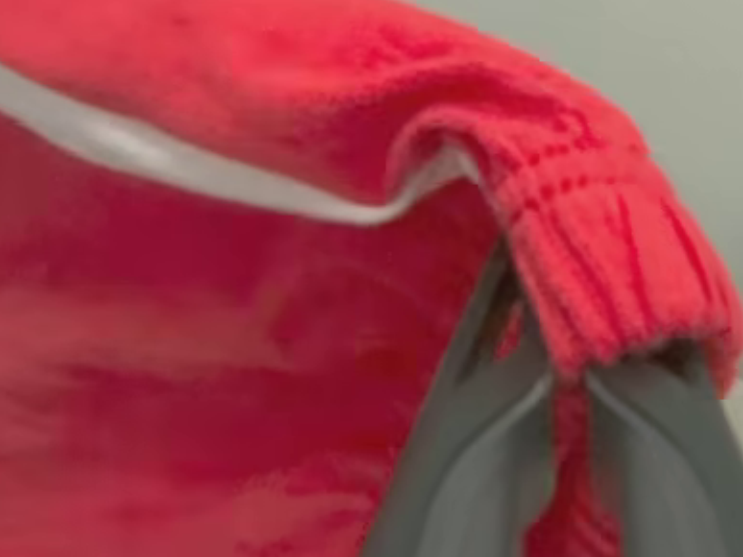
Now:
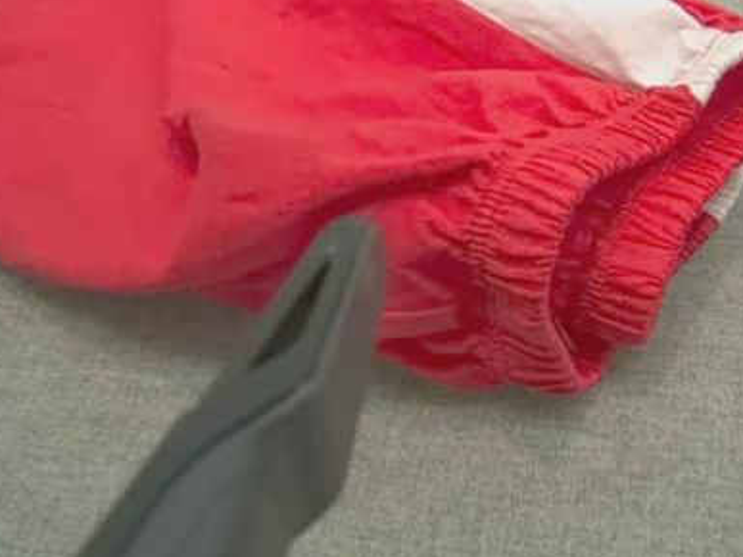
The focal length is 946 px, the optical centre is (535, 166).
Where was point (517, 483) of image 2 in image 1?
out of view
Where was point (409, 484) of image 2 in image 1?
out of view
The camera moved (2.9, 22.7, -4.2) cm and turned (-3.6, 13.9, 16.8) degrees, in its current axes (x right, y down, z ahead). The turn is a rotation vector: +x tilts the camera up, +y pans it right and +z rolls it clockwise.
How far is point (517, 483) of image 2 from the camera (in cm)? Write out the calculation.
In image 1: out of view, so can't triangulate
Estimated depth ≈ 20.6 cm
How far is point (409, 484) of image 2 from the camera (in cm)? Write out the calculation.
In image 1: out of view, so can't triangulate
Estimated depth ≈ 20.6 cm
